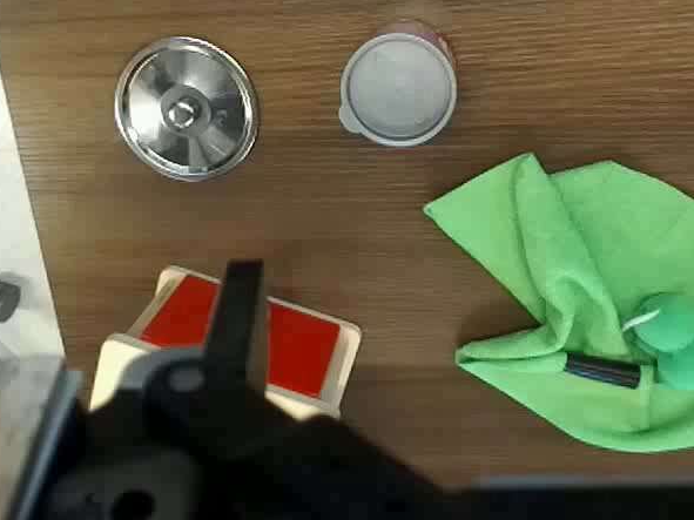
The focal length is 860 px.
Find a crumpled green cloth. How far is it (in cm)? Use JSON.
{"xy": [628, 228], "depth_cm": 56.5}
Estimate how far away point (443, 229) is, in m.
0.59
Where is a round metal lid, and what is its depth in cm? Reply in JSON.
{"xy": [184, 109], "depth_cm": 58.7}
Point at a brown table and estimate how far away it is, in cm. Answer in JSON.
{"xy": [606, 27], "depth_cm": 52.5}
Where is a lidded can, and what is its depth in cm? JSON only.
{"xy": [398, 87], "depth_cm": 50.9}
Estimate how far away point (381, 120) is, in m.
0.52
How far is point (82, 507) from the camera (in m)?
0.10
